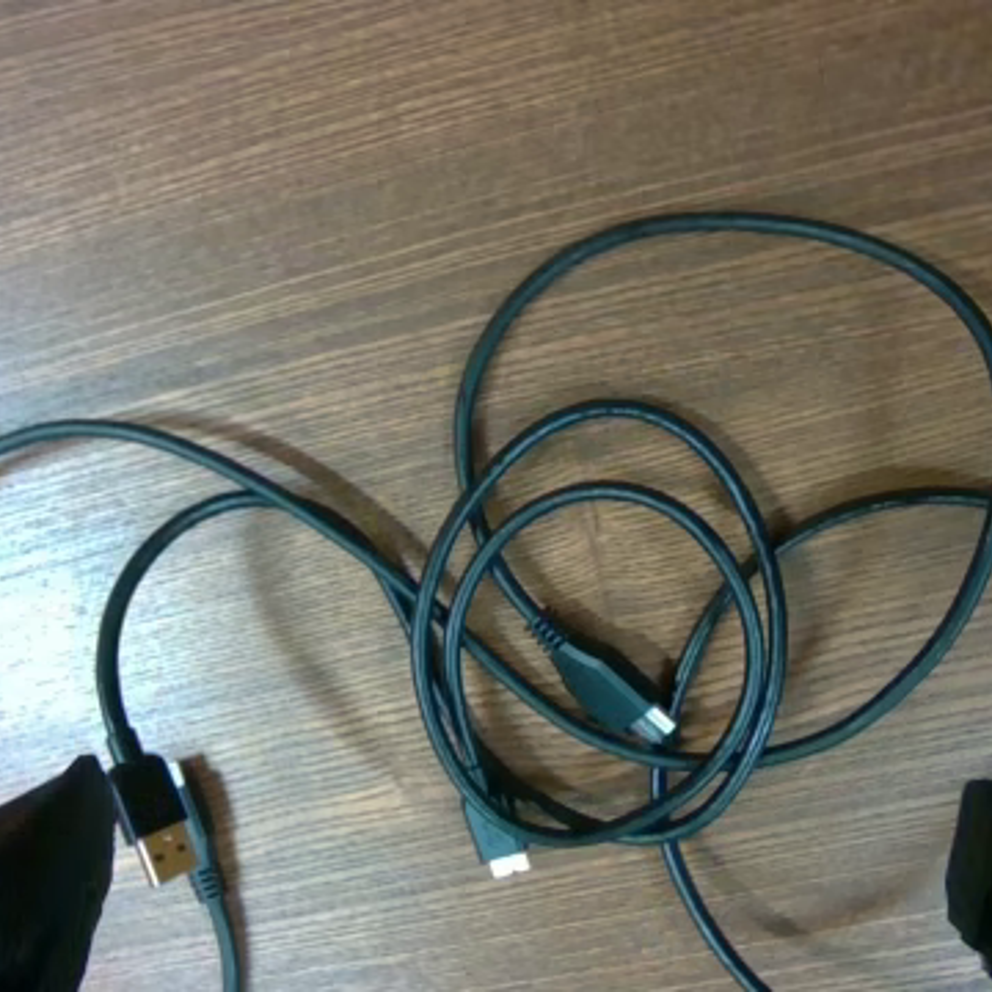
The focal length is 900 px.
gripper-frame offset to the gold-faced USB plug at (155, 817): left 12.0 centimetres, then down 13.2 centimetres, then forward 13.4 centimetres
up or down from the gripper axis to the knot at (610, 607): down
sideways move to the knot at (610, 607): right 1.9 centimetres
